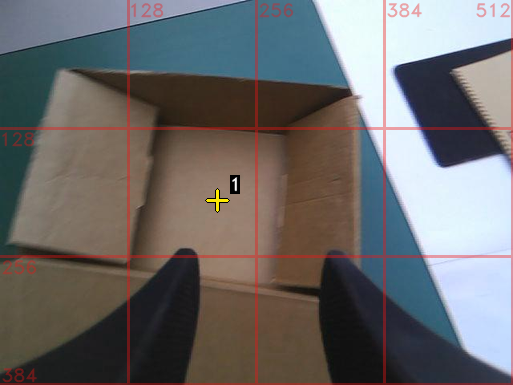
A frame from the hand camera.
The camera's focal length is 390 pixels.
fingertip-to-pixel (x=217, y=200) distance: 328 millimeters
